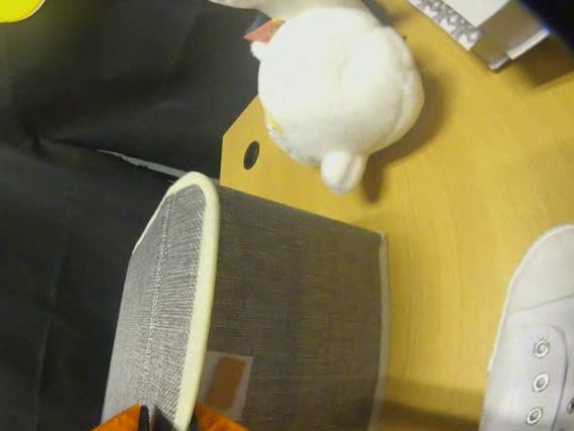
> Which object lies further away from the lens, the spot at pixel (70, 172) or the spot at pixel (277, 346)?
The spot at pixel (70, 172)
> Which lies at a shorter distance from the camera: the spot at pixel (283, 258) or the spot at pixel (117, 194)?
The spot at pixel (283, 258)
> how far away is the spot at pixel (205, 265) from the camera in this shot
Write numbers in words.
Twelve centimetres
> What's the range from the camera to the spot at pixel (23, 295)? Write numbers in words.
Sixty-five centimetres
